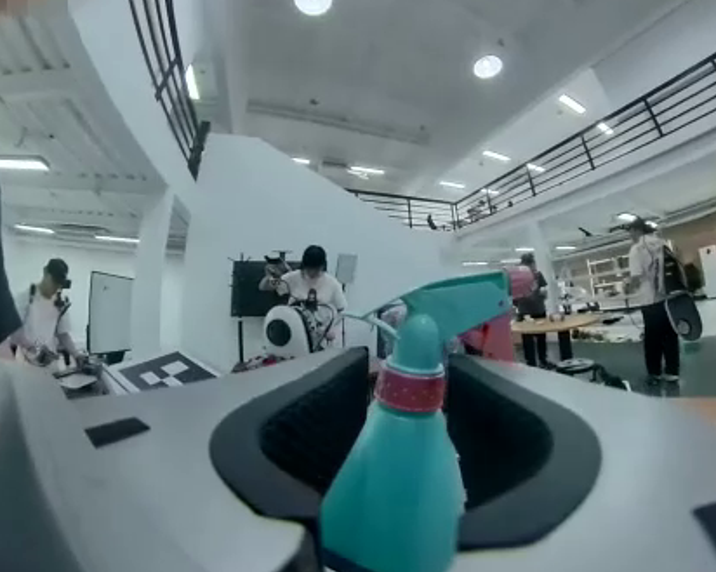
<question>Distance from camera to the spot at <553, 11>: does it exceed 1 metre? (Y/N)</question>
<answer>Y</answer>
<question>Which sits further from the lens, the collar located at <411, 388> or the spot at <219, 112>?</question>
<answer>The spot at <219, 112> is more distant.</answer>
